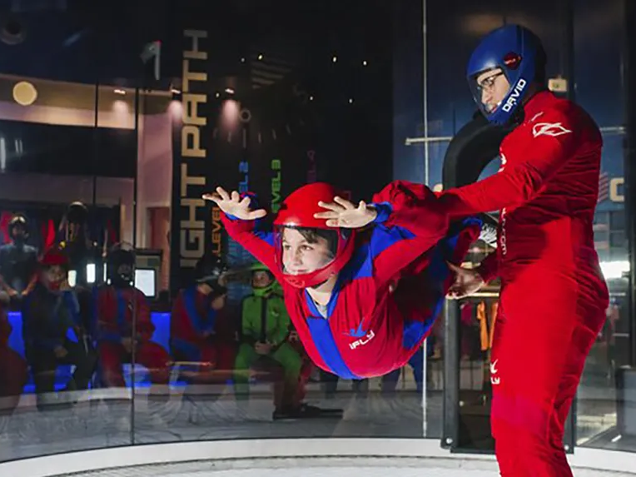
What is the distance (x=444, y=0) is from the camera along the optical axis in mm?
5347

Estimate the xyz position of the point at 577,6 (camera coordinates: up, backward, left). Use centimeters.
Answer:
(151, -511, -168)

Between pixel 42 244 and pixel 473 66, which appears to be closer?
pixel 473 66

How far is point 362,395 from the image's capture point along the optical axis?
563 cm

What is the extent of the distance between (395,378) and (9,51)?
3400 mm

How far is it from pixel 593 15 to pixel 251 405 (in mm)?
3500

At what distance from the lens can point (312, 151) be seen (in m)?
5.32

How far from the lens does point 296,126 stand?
17.4ft

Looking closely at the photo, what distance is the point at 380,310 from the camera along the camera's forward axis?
2335mm

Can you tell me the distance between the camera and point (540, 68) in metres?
2.33

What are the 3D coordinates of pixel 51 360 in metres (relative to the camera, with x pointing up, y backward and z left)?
(-0.82, -5.27, 1.79)

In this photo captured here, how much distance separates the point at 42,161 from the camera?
5.04 metres

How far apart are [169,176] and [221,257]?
63cm

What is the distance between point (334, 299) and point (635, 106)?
376 cm

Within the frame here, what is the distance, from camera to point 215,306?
5.29 metres

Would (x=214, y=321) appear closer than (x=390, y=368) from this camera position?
No

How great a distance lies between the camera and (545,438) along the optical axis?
2151 mm

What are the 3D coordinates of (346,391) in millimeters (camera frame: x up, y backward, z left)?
(-1097, -5626, -206)

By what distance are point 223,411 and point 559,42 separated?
10.9 ft

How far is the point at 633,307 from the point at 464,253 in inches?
125
